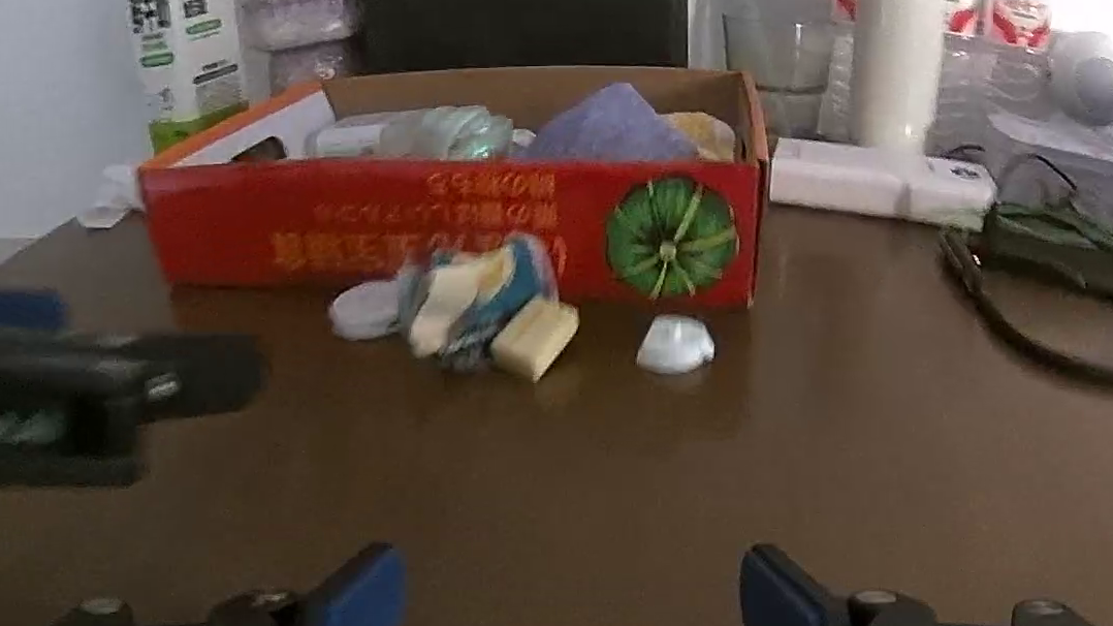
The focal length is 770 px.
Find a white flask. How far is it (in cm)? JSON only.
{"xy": [898, 14], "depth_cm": 43.7}
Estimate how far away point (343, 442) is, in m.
0.276
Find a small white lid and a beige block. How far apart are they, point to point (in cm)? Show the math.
Small white lid: at (676, 345), depth ~ 30.7 cm
Beige block: at (537, 340), depth ~ 30.1 cm
Gap across the image ~ 5.6 cm
Depth gap = 30.7 - 30.1 = 0.6 cm
Total distance = sqrt(gap across the image**2 + depth gap**2) = sqrt(5.6**2 + 0.6**2) = 5.6 cm
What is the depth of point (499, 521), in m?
0.240
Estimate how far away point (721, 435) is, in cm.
27.3
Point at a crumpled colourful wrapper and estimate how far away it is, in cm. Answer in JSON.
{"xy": [480, 299], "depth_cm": 29.3}
